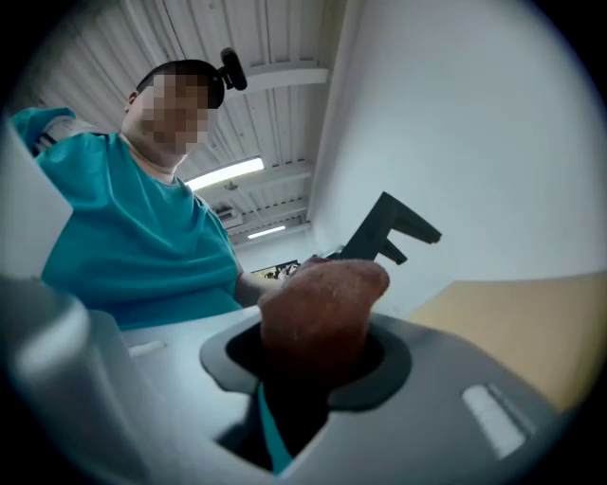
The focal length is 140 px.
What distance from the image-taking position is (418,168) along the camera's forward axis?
68.8 centimetres

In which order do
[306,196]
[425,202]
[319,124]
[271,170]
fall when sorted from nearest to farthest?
[425,202]
[319,124]
[271,170]
[306,196]

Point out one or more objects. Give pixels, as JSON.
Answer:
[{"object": "reddish-brown cloth", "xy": [322, 304]}]

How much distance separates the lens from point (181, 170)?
1756 millimetres

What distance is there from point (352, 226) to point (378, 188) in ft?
2.73

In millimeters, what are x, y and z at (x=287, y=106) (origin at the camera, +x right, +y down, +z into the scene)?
(-207, -1638, 1414)

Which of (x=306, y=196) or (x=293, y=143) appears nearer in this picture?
(x=293, y=143)

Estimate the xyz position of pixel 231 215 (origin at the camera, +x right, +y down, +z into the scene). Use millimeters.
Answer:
(-1781, -546, 3286)

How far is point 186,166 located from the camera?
5.708ft

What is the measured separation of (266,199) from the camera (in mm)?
3695

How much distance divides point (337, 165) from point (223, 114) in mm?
1562

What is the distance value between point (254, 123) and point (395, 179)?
70.97 inches

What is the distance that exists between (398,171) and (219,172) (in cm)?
178.1

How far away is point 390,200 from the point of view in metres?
0.19

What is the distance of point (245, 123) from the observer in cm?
148.2

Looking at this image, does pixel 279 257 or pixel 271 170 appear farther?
pixel 279 257

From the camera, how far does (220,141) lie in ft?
5.27

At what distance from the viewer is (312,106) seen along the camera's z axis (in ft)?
4.81
